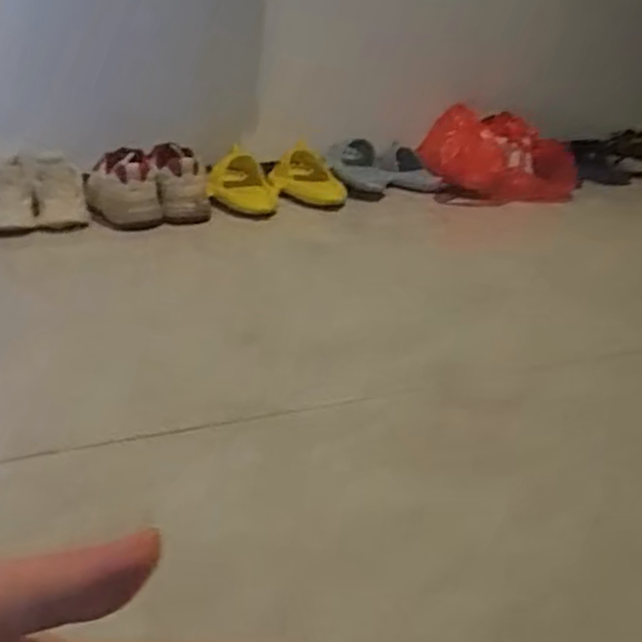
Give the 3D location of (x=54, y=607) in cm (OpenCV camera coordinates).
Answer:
(-6.2, 6.7, 17.3)

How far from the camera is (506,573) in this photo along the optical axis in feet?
1.661

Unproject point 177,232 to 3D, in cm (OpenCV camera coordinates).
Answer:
(-24.8, -15.3, 130.0)

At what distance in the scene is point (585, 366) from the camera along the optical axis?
32.28 inches

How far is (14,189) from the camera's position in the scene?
1216 millimetres

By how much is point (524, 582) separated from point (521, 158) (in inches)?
46.76

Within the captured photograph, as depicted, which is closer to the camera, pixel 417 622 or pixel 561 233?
pixel 417 622

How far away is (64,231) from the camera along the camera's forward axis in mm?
1236

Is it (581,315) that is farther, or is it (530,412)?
(581,315)

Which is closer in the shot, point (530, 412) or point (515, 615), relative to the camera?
point (515, 615)

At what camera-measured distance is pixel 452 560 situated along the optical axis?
0.512 m

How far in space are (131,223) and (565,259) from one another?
714 millimetres

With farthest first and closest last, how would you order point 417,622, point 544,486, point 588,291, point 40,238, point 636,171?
point 636,171 → point 40,238 → point 588,291 → point 544,486 → point 417,622

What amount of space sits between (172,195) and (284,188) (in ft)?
0.911

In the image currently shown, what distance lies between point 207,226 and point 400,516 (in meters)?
0.866

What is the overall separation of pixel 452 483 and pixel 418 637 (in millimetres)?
160

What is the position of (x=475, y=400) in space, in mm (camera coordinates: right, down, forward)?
(148, 76, 718)

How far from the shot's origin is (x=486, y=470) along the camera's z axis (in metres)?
0.606

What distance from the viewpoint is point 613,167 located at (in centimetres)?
183.2

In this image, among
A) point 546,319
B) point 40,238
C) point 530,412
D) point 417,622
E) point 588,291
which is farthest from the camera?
point 40,238

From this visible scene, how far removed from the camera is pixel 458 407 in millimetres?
696

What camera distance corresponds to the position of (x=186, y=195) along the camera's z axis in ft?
4.016

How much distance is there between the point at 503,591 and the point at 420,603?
60 millimetres
